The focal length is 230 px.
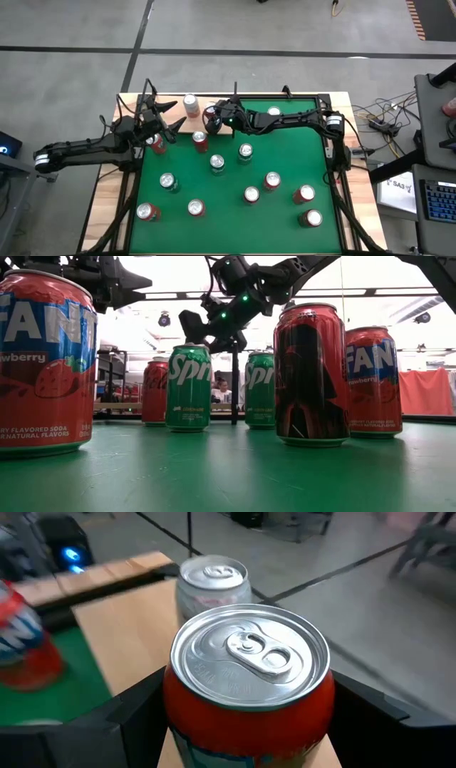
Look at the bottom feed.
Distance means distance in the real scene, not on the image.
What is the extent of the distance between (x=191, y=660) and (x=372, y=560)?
115.42 inches

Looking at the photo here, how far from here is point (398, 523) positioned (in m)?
3.255

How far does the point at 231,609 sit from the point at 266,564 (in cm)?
228.7

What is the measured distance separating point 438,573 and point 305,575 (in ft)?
4.542

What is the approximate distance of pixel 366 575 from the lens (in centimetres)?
216.5

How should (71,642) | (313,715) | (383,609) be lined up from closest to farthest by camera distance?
(313,715)
(71,642)
(383,609)

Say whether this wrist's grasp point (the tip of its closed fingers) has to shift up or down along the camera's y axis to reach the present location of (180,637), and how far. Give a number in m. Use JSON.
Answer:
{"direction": "up", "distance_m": 0.019}

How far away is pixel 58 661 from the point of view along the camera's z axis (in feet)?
0.954

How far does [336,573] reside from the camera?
2.176 metres

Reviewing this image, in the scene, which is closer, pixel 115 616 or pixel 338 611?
pixel 115 616

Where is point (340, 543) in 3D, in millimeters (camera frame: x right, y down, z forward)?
(1324, -1112, 2694)

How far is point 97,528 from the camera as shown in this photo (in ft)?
8.866

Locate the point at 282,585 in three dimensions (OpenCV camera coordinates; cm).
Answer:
(46.4, -45.0, 197.1)

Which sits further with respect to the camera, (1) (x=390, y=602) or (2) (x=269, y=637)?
(1) (x=390, y=602)

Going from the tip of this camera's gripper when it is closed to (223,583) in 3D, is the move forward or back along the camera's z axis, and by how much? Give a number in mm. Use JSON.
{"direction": "forward", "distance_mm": 55}

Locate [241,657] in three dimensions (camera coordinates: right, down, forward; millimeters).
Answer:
(5, 6, 76)

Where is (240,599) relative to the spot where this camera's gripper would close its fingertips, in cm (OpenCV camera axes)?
(0.0, -4.7, 6.2)

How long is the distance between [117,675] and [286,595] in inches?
69.83

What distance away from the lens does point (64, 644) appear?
1.060 ft

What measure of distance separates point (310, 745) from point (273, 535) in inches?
119.05

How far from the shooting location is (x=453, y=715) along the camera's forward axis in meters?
1.170

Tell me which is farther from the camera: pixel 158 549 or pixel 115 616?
pixel 158 549

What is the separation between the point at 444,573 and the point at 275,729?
10.285 feet

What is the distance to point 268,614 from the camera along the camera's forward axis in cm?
9.4

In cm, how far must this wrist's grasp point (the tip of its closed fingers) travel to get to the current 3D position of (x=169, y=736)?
12.9

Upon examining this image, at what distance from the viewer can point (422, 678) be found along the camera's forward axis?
1.327m

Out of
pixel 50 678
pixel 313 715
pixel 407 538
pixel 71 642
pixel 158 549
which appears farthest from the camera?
pixel 407 538
